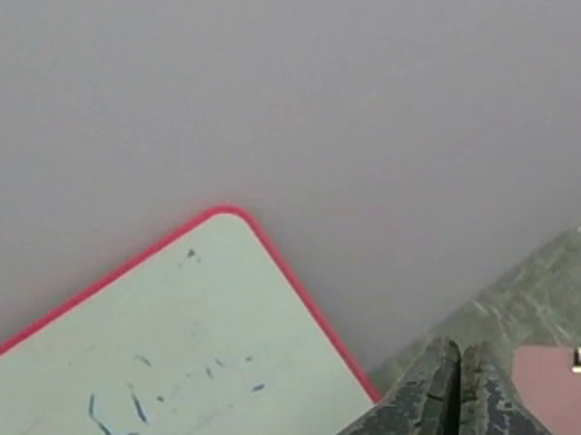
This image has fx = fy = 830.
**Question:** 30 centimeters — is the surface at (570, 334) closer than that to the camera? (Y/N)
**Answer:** N.

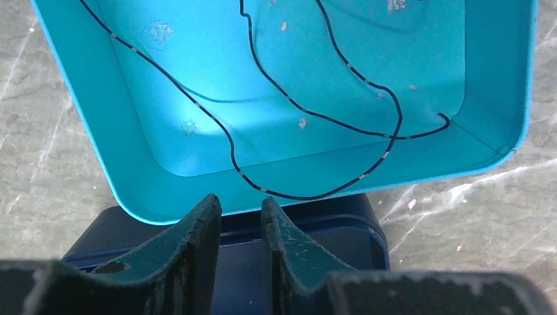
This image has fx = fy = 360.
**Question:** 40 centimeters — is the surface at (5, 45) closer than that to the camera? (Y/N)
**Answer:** Y.

